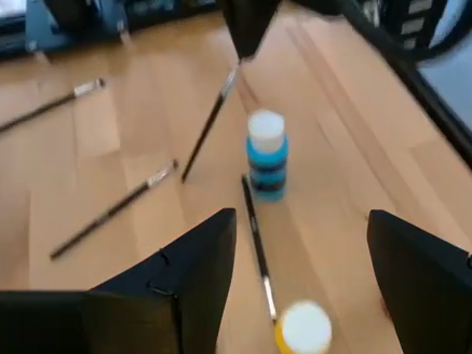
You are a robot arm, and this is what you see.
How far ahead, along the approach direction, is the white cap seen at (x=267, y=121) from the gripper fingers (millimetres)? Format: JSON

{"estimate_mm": 161}

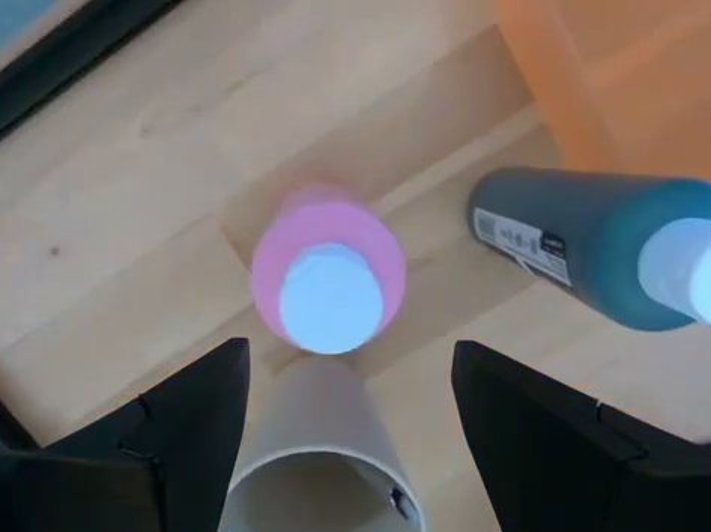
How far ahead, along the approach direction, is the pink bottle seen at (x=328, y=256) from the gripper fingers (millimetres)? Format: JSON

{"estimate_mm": 24}

